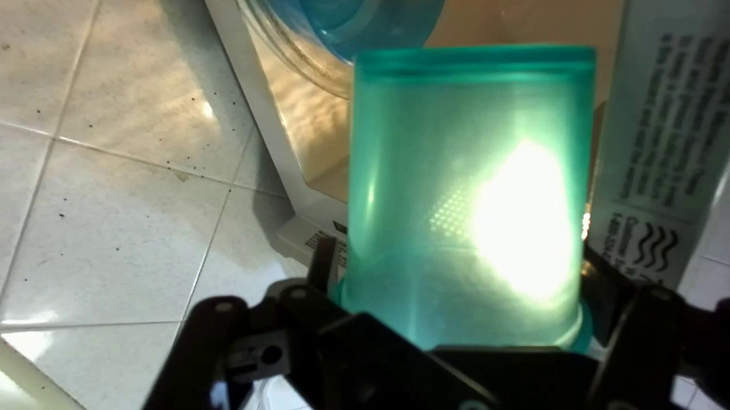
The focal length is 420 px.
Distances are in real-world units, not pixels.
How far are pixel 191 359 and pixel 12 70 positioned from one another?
0.198m

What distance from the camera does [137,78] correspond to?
0.239 meters

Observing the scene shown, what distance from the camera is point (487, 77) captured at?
0.374ft

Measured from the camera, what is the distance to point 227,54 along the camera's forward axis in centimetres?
27.1

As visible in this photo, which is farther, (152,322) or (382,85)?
(152,322)

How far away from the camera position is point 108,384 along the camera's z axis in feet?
0.936

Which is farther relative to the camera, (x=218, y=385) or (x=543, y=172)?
(x=543, y=172)

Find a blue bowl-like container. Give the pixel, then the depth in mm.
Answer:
(376, 23), 258 mm

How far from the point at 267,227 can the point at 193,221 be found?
0.065m

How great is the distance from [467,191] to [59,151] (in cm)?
21.9

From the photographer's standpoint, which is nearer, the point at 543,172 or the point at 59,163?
the point at 543,172

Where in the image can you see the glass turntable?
(296, 54)

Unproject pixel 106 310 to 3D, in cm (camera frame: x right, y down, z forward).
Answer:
(-16.8, 6.7, 26.9)

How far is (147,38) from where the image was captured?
0.236 metres

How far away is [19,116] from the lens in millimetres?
207

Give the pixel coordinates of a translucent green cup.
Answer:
(410, 171)

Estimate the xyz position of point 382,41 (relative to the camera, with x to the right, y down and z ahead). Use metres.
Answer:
(0.009, -0.103, 0.260)

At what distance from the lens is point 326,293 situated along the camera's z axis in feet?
0.417

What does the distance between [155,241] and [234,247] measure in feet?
0.199

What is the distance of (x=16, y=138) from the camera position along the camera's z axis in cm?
20.9
